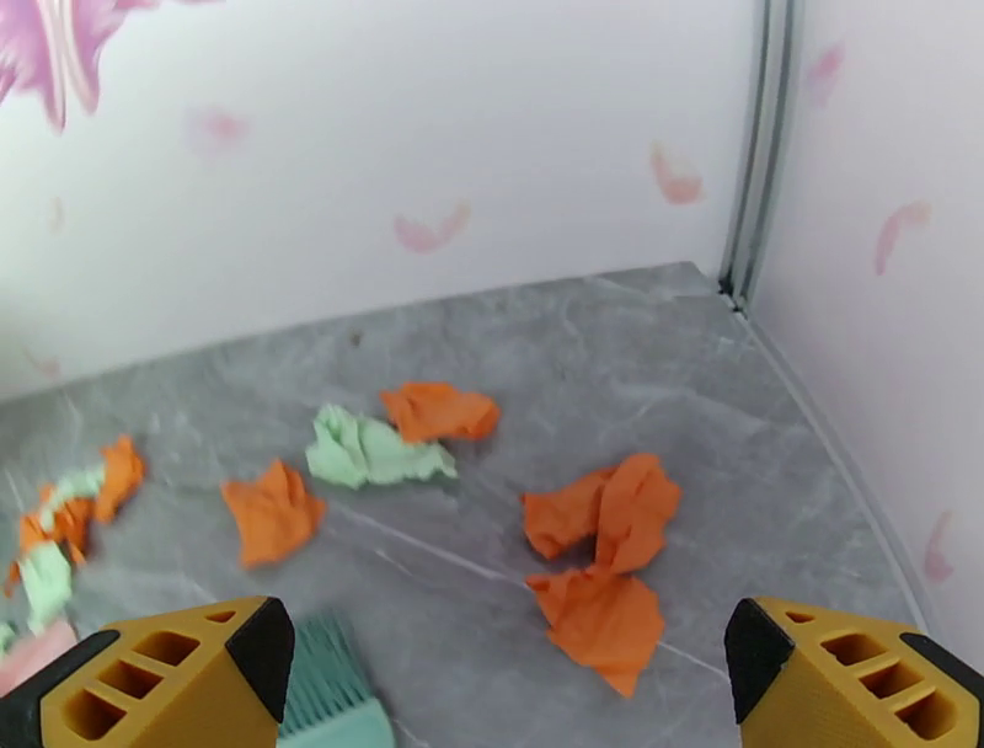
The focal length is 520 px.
The lateral move that lines the hand up with the paper scraps seen at <599, 506> is two inches to the right.
Measured along the approach axis, the fingertips are short of the paper scraps seen at <599, 506> by seven inches.
